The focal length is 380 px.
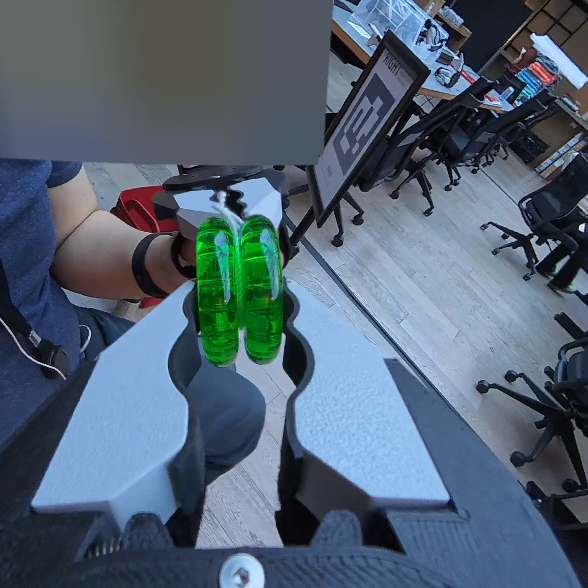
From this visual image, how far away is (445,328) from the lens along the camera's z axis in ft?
8.125

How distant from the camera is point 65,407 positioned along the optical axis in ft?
0.243

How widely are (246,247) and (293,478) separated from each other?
0.071 meters

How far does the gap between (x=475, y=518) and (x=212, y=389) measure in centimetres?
57.6

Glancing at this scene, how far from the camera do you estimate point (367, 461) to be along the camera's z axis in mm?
70

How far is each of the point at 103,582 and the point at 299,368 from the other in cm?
6.4

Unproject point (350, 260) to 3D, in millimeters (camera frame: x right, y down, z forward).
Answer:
(307, -187, 2308)

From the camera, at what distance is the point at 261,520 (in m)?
1.100

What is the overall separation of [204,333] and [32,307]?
28.5 centimetres

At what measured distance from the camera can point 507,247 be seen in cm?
388.4

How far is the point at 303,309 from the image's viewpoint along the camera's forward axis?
0.114 metres

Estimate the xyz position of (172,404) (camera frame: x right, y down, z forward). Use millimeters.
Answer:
(-26, 24, 77)

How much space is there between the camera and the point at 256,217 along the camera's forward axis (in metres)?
0.129

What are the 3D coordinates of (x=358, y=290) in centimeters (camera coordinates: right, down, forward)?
(33.1, -1.4, 216.8)

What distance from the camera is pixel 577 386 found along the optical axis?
1856mm

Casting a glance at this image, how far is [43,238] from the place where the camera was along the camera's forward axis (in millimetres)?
310
